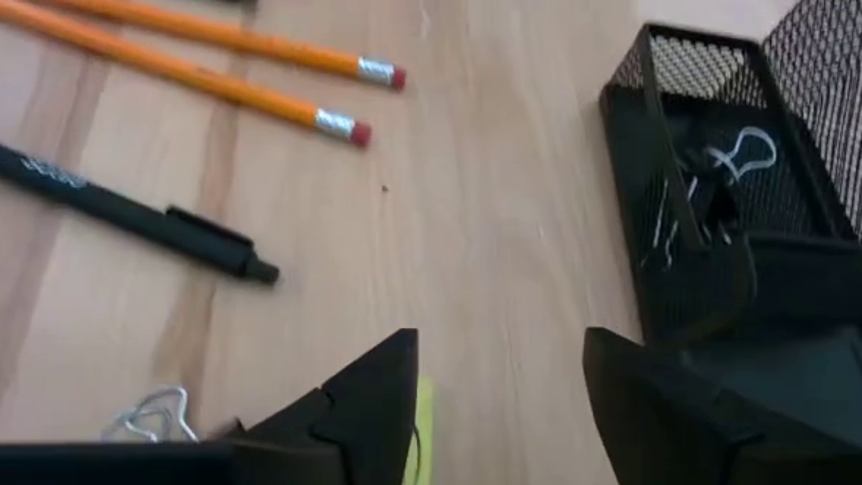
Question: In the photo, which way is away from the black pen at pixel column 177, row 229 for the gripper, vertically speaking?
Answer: down

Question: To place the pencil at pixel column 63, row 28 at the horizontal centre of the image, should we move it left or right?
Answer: right

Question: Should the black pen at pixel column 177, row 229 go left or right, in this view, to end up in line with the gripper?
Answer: right

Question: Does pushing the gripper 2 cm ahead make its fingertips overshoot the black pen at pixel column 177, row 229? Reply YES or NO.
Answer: NO

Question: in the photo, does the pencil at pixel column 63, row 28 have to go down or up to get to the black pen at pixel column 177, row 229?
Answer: down

